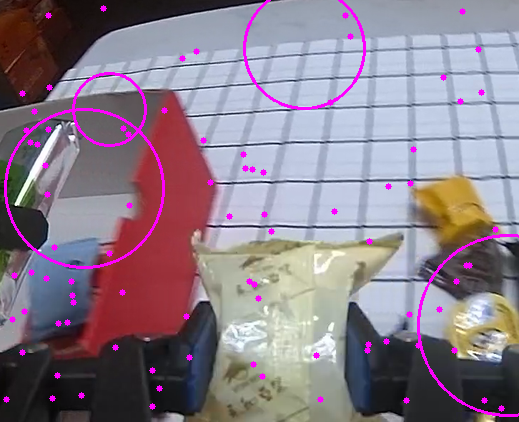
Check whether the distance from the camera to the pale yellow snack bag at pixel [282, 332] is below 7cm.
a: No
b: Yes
a

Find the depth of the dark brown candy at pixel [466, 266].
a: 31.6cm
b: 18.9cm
a

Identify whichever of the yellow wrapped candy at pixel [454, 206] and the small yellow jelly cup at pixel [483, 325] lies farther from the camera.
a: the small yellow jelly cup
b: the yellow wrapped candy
b

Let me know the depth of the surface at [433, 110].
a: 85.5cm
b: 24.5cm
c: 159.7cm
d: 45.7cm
d

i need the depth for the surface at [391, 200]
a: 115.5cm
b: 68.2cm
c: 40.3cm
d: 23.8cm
c

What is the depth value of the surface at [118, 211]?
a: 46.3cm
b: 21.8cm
a

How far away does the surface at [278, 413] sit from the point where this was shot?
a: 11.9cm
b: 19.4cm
a

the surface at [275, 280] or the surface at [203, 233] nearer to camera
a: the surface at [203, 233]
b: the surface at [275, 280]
b

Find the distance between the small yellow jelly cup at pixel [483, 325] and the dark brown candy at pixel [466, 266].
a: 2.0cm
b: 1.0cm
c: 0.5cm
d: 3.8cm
d

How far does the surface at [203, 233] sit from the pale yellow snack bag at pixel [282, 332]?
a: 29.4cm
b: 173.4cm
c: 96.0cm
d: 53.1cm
a

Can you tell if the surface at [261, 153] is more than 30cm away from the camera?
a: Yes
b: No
a

